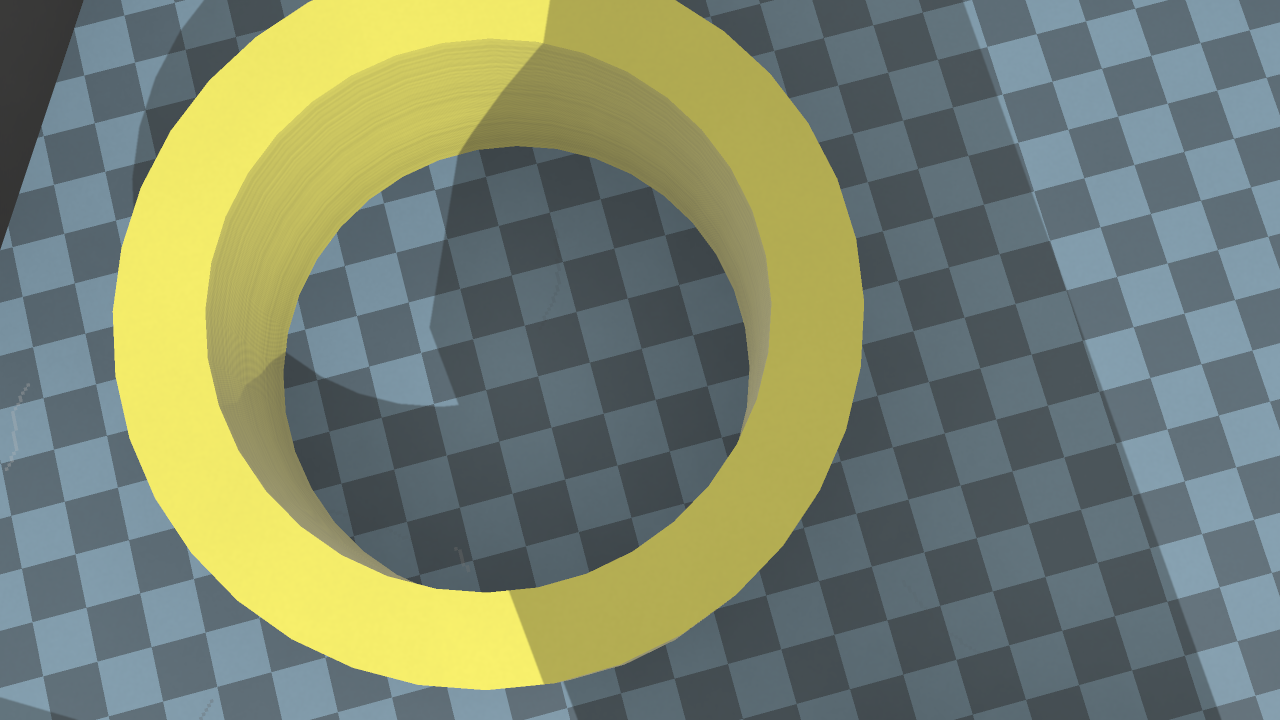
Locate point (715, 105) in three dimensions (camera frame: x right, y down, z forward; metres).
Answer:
(0.010, -0.035, 0.225)

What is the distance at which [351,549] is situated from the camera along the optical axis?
0.798ft

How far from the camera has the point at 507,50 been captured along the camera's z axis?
0.23m

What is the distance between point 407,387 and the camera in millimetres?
267

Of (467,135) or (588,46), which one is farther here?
(467,135)

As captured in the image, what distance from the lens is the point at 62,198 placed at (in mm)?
273

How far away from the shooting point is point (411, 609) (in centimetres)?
21.3

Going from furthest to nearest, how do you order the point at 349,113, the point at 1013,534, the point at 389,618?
the point at 1013,534 > the point at 349,113 > the point at 389,618

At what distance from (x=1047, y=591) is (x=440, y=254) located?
11.2 cm

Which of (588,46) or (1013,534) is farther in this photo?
(1013,534)

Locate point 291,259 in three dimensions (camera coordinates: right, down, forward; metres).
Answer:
(-0.055, -0.016, 0.258)

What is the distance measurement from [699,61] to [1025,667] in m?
0.11

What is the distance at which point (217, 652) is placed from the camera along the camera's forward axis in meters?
0.26

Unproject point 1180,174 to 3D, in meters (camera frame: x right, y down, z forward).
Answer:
(0.090, -0.031, 0.273)

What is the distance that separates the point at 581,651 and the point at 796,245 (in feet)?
0.20

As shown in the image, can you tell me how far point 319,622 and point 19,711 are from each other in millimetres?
75

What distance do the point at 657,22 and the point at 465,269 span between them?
0.06 m

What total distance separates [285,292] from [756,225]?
8.2 cm

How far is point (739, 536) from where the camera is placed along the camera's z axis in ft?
0.70

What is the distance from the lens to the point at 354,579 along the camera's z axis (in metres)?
0.21

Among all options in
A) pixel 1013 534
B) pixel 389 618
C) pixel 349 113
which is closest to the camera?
pixel 389 618

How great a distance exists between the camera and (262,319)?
25.1 centimetres

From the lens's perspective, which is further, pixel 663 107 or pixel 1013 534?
pixel 1013 534
